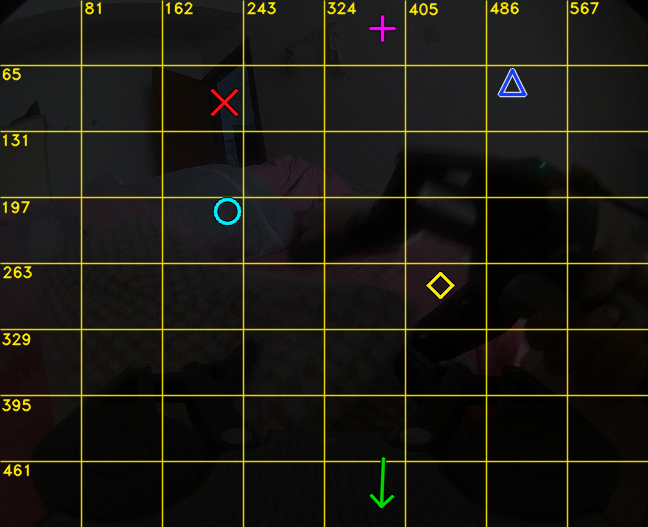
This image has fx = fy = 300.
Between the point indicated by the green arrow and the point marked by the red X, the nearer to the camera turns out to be the point indicated by the green arrow.
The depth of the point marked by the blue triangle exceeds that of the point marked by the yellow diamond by 23 inches.
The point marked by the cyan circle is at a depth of 26 inches.
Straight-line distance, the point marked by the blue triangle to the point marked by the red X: 102 inches.
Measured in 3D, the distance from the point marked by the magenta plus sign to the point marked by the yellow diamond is 66 inches.
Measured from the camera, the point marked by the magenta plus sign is 50 inches away.
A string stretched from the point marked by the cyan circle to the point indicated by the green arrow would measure 27 inches.
